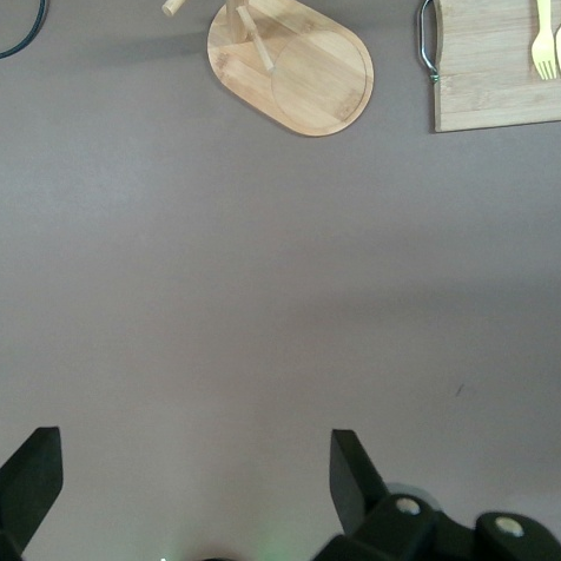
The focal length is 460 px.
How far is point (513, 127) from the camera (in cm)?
58.5
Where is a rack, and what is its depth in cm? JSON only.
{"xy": [297, 59], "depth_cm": 57.0}
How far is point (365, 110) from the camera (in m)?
0.587
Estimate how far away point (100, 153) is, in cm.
60.7
